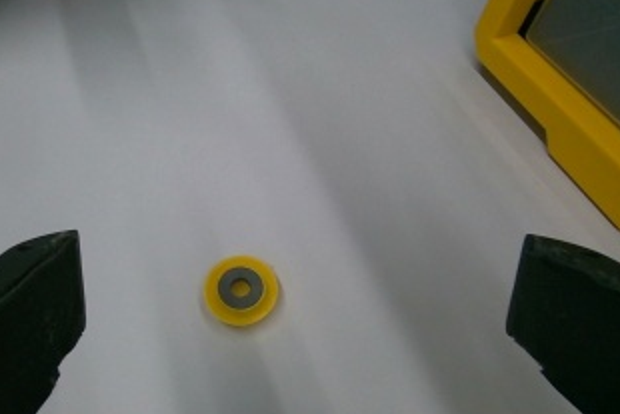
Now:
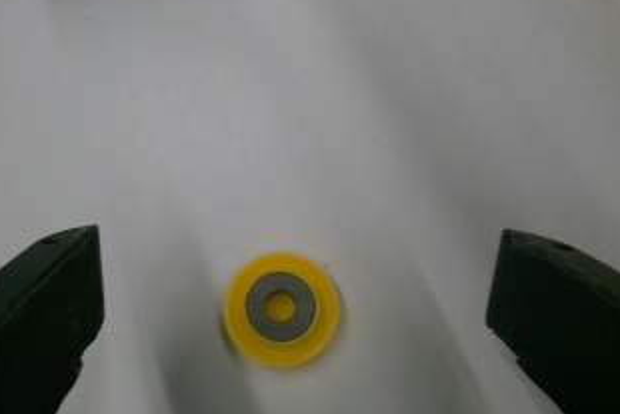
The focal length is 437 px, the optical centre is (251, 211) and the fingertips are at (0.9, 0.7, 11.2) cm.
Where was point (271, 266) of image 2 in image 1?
[235, 264]
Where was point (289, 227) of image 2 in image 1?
[247, 240]
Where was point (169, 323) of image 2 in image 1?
[164, 301]
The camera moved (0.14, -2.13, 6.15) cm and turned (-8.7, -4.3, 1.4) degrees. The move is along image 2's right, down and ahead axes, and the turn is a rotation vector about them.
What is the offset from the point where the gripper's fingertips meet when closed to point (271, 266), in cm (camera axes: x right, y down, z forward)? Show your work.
Match in image 1: (235, 264)
Lens distortion: small
Without the rotation = (235, 264) rotated by (8.7, 4.3, -1.4) degrees = (268, 197)
Parallax in y = 197 - 266 = -69 px
Pixels from centre = 197 - 211 = -14 px
Depth = (focal length × move down - pixels from centre × move ahead) / parallax = (437 × (-2.13) - (-14) × 6.15) / (-69) = (-930.81 - (-86.1)) / (-69) = -844.71 / (-69) = 12.2 cm
Right of the camera = (x - centre x) × depth / focal length = (271 - 251) × 12.2 / 437 = 0.6 cm
Down from the camera = (y - centre y) × depth / focal length = (266 - 211) × 12.2 / 437 = 1.5 cm
Offset = (right, down, depth) - fingertips = (0.6, 1.5, 12.2) - (0.9, 0.7, 11.2) = (-0.3, 0.8, 1.0) cm
Between the fingers? maybe
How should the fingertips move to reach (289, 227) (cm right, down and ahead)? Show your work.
Match in image 1: (247, 240)
Lens distortion: small
Without the rotation = (247, 240) rotated by (8.7, 4.3, -1.4) degrees = (280, 173)
Parallax in y = 173 - 227 = -54 px
Pixels from centre = 173 - 211 = -38 px
Depth = (focal length × move down - pixels from centre × move ahead) / parallax = (437 × (-2.13) - (-38) × 6.15) / (-54) = (-930.81 - (-233.7)) / (-54) = -697.11 / (-54) = 12.9 cm
Right of the camera = (x - centre x) × depth / focal length = (289 - 251) × 12.9 / 437 = 1.1 cm
Down from the camera = (y - centre y) × depth / focal length = (227 - 211) × 12.9 / 437 = 0.5 cm
Offset = (right, down, depth) - fingertips = (1.1, 0.5, 12.9) - (0.9, 0.7, 11.2) = (0.2, -0.2, 1.7) cm
Between the fingers? no
